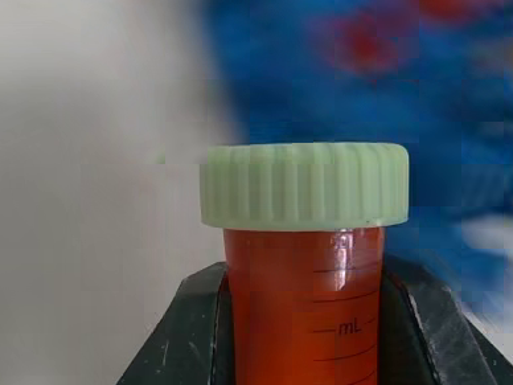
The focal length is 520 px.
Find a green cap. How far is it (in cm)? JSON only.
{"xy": [263, 187], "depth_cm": 7.8}
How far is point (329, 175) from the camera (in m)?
0.076
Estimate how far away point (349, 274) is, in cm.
7.9
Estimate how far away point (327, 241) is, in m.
0.078
